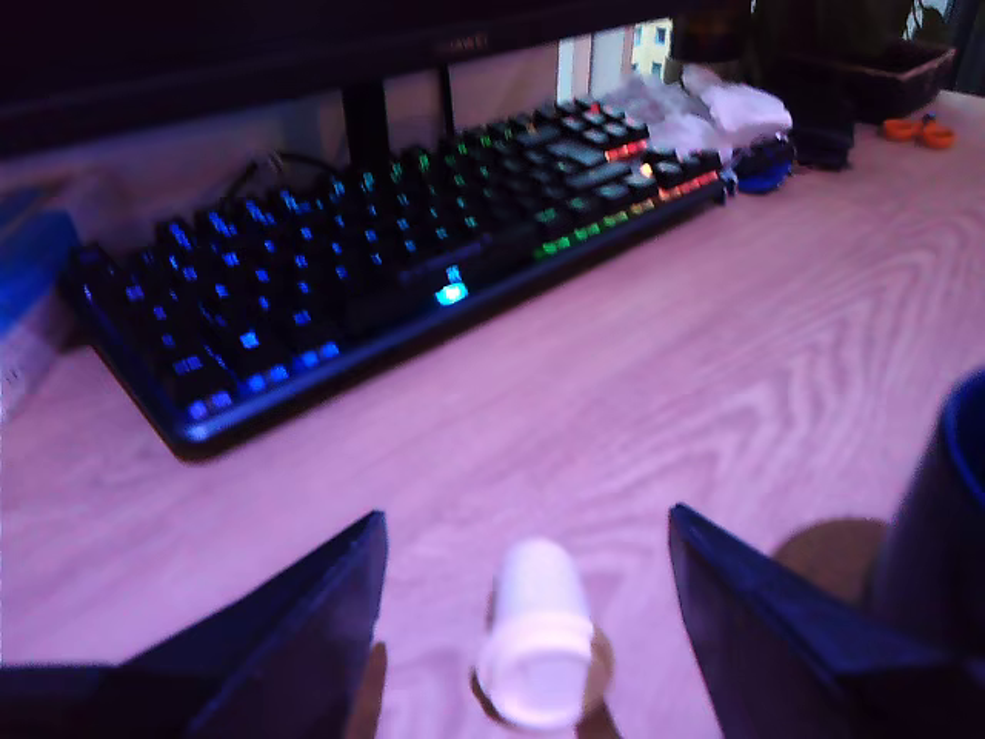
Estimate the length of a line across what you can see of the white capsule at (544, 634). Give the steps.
True size: about 2.8 cm
Opposite edges: (486, 626), (591, 642)
Size in the image = sqrt((591 - 486)^2 + (642 - 626)^2) = 106 px
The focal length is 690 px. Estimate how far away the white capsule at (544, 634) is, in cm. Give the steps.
Depth = focal length * true size / size in the image = 690 * 2.8 / 106 = 18.2 cm
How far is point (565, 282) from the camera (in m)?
0.381
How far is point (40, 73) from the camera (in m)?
0.234
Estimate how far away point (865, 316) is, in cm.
35.1
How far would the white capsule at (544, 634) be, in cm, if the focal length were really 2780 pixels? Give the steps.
Depth = focal length * true size / size in the image = 2780 * 2.8 / 106 = 73.4 cm
